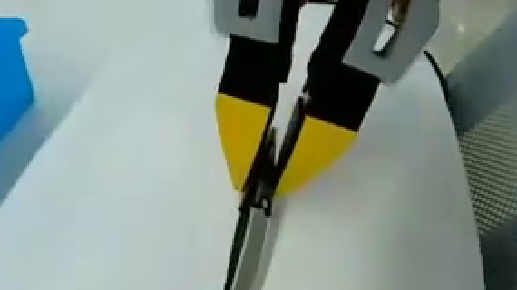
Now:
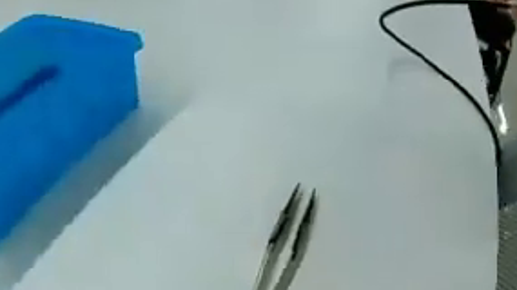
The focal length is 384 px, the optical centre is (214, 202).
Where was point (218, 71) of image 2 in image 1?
[120, 48]
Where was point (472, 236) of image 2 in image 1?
[437, 177]
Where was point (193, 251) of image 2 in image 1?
[115, 254]
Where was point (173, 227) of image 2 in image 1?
[88, 231]
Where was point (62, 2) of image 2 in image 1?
out of view
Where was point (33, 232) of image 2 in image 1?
out of view
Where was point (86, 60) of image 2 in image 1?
out of view
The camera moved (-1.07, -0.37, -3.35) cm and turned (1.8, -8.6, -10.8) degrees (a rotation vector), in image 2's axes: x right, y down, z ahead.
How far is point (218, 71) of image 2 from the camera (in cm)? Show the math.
Same point in image 1: (120, 48)
Lens distortion: too large to triangulate
Depth by eye ≈ 29.1 cm
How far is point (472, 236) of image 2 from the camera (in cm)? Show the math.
Same point in image 1: (437, 177)
Lens distortion: too large to triangulate
Depth by eye ≈ 20.2 cm
